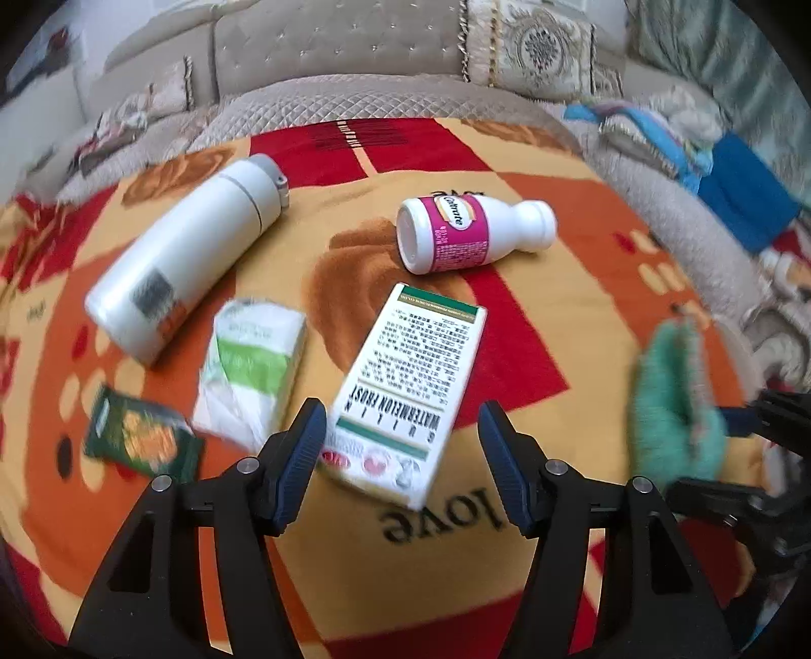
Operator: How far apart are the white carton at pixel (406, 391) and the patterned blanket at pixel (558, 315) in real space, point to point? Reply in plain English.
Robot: The patterned blanket at pixel (558, 315) lies at a distance from the white carton at pixel (406, 391) of about 5.0 in.
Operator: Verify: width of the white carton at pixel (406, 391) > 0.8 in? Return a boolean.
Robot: True
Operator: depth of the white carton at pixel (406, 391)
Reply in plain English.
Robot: The camera's distance to the white carton at pixel (406, 391) comes out to 5.2 in.
